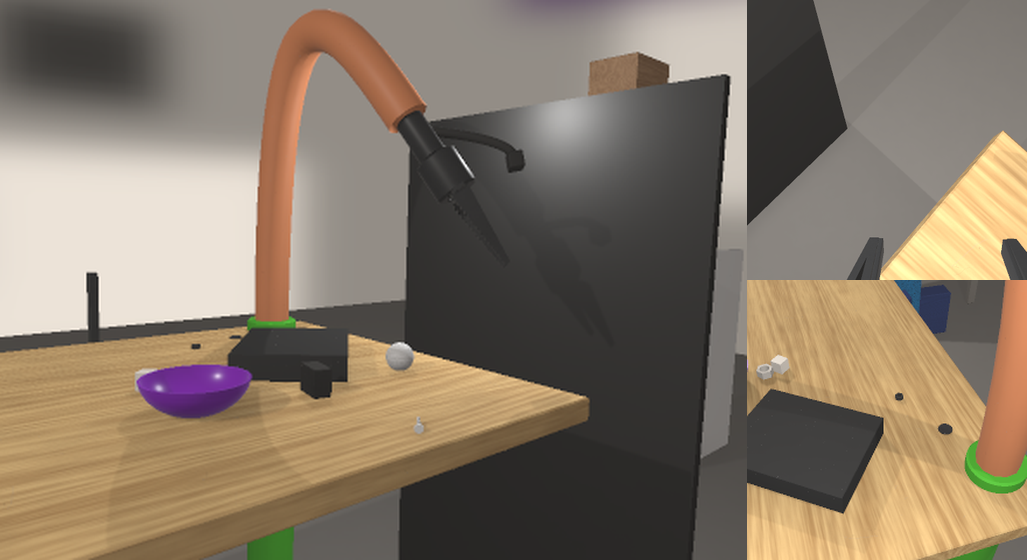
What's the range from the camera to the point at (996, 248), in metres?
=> It's about 0.273 m away.
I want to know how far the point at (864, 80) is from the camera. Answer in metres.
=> That's 1.101 m.
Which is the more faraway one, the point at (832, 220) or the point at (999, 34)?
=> The point at (999, 34), it's more distant.
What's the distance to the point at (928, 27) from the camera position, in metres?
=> Its depth is about 1.170 m.
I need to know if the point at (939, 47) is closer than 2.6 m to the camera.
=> Yes
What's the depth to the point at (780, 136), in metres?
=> About 0.690 m from the camera.
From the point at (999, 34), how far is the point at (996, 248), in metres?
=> They're about 1.097 m apart.
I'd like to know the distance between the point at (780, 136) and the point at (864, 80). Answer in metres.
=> They're about 0.482 m apart.
